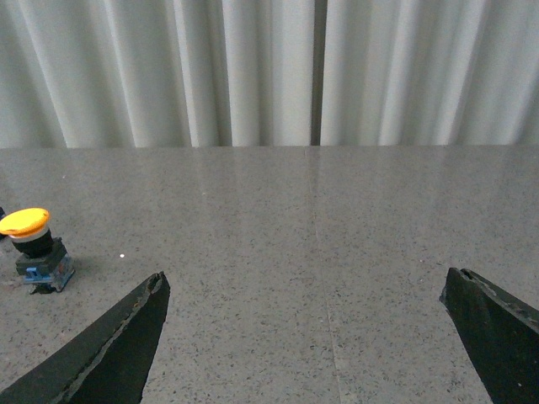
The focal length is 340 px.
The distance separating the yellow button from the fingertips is 28.9 cm.
